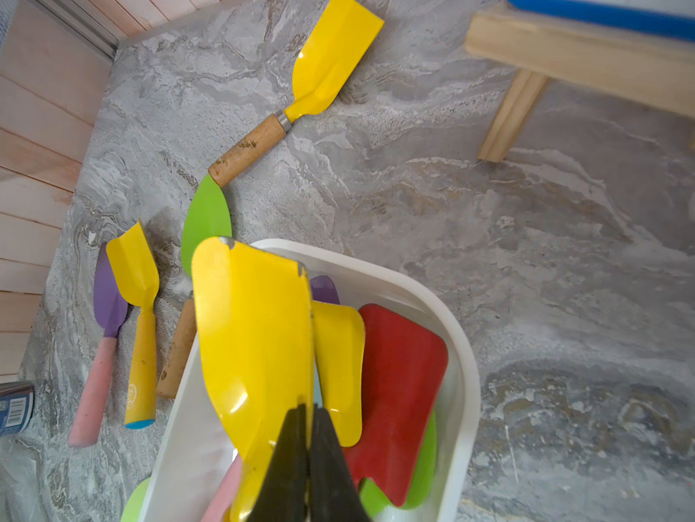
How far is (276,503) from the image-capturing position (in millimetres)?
56

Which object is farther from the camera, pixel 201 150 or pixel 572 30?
pixel 201 150

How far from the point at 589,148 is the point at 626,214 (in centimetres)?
4.0

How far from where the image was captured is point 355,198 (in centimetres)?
23.7

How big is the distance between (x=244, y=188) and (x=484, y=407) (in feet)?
0.839

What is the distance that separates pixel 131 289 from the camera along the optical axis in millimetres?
301

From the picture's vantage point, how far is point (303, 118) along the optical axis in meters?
0.271

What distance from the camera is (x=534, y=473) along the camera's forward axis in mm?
171

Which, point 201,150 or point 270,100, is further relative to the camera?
point 201,150

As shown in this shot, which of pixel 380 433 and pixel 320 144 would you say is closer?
pixel 380 433

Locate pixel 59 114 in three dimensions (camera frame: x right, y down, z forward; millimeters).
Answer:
(-498, -237, 437)

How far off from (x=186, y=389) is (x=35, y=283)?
1.707ft

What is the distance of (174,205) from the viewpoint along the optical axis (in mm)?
320

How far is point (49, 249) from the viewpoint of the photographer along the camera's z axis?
1.494 feet

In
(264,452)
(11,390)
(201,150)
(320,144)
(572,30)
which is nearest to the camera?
(264,452)

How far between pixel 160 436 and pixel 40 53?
0.584 metres

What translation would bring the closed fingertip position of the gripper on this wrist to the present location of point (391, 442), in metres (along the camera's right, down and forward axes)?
(0.034, 0.036, 0.059)

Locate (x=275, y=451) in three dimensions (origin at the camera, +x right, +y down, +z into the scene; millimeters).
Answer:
(-19, 46, 74)

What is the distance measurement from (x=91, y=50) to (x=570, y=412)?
769 mm

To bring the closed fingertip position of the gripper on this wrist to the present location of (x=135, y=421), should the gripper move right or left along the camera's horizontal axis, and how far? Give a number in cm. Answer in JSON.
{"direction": "left", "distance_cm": 17.7}

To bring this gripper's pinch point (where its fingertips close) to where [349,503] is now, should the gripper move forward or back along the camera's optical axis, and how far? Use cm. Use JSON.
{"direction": "back", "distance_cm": 3.5}

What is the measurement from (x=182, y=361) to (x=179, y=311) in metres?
0.068

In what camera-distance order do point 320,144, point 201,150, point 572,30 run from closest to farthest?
point 572,30 → point 320,144 → point 201,150

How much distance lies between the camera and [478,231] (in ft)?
0.661

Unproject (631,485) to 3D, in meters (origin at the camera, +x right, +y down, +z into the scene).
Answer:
(0.132, 0.098, 0.159)

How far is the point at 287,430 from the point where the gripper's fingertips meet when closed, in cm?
1.7

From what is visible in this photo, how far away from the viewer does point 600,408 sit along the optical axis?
0.167m
